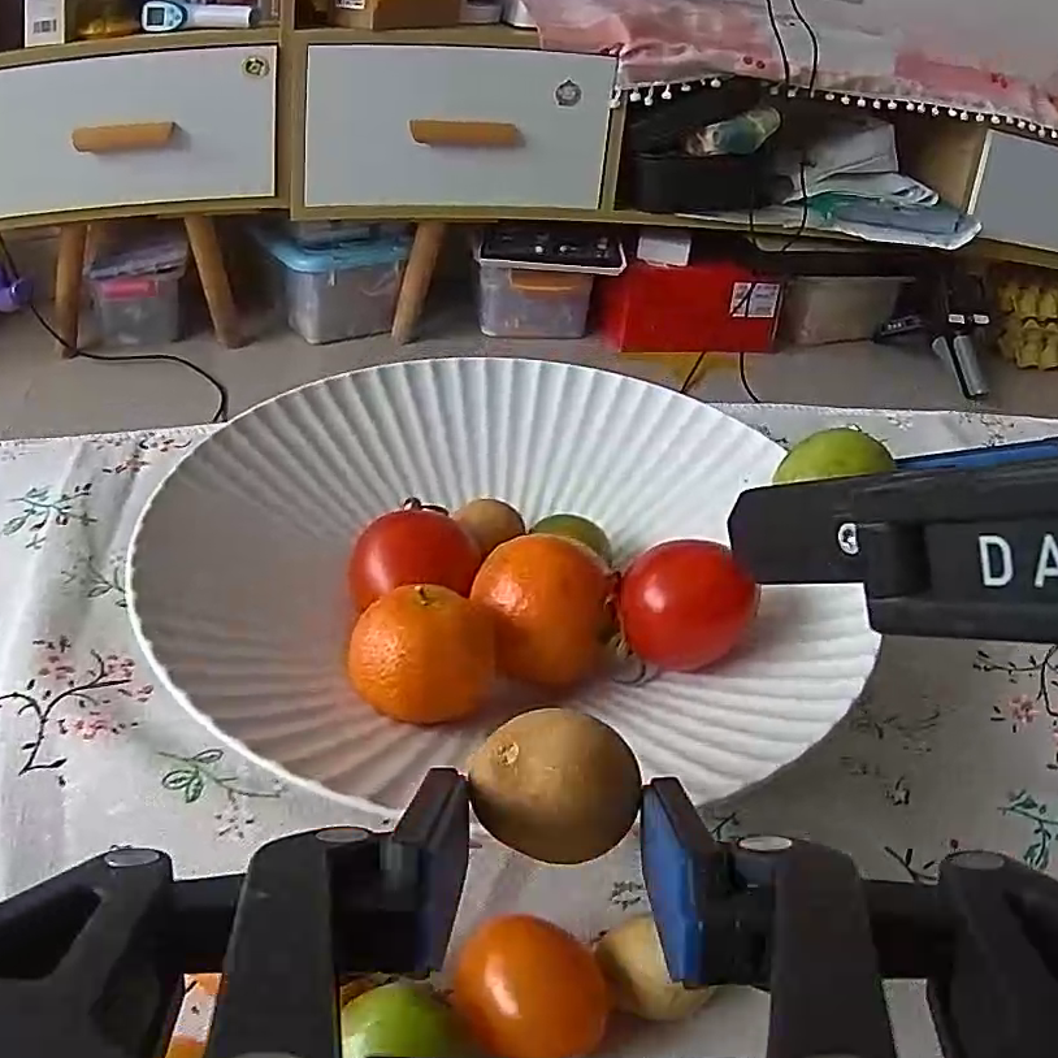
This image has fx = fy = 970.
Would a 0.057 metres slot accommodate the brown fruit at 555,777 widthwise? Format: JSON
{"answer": true}

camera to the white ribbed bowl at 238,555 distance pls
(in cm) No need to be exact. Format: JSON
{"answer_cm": 27}

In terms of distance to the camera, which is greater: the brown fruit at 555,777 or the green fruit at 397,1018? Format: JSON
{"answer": "green fruit"}

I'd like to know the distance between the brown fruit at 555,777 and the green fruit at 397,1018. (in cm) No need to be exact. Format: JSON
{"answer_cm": 7}

